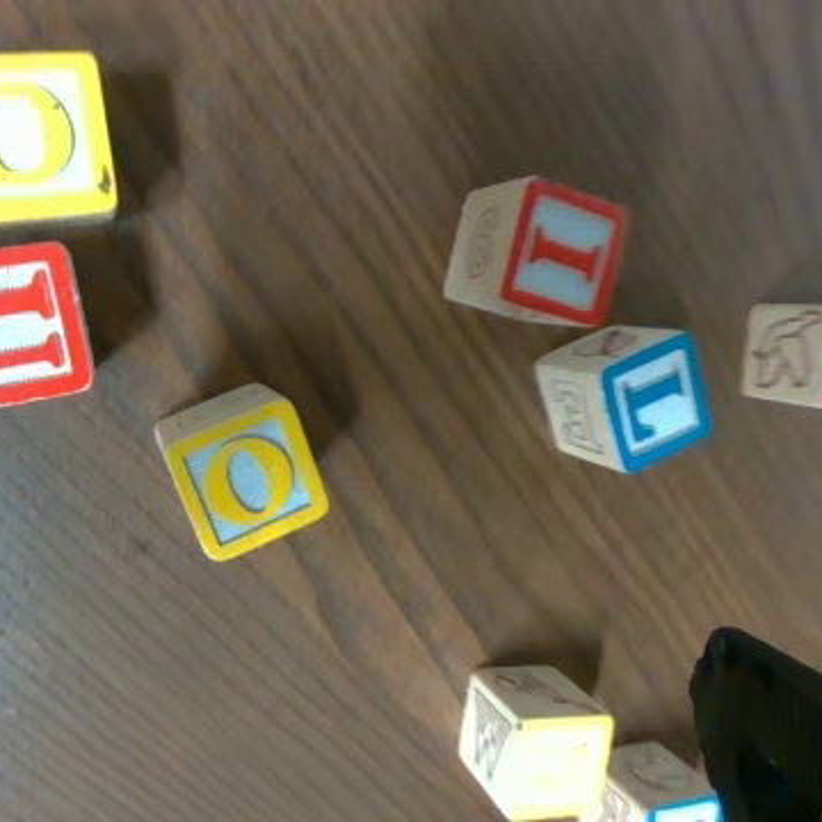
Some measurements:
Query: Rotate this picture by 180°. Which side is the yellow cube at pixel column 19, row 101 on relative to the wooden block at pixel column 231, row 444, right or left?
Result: right
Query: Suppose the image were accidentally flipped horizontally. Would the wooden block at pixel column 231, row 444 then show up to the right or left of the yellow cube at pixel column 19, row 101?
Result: left
